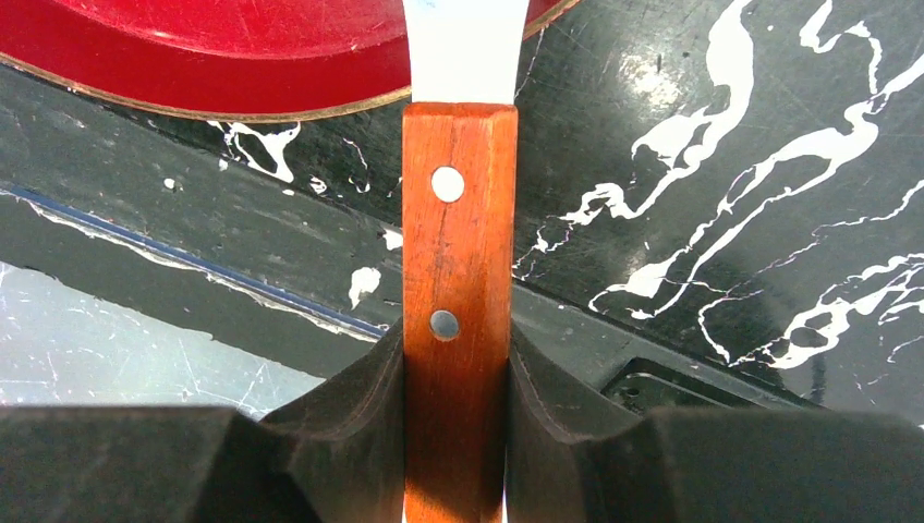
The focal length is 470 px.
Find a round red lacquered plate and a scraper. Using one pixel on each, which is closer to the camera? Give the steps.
Round red lacquered plate: pixel (264, 60), depth ≈ 14.9 cm
Scraper: pixel (463, 32), depth ≈ 8.9 cm
Depths: 8.9 < 14.9
Closer: scraper
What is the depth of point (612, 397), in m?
0.24
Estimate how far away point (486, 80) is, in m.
0.09
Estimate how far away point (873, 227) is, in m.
0.16
